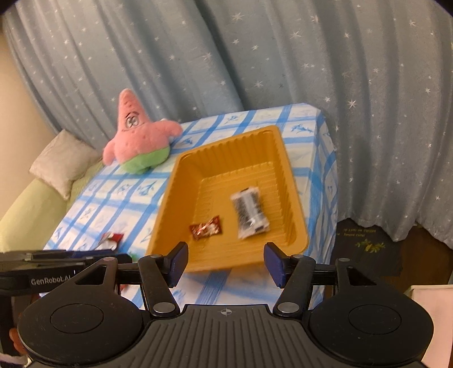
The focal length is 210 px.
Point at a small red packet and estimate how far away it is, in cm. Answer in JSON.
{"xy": [211, 228], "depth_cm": 34.0}
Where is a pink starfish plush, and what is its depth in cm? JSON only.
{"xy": [140, 146], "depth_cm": 52.4}
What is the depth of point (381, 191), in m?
0.758
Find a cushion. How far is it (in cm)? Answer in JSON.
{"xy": [66, 157], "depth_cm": 115.0}
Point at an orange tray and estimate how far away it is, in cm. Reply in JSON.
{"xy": [206, 174], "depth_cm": 45.3}
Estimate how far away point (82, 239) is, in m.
0.491
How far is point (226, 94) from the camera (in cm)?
65.8
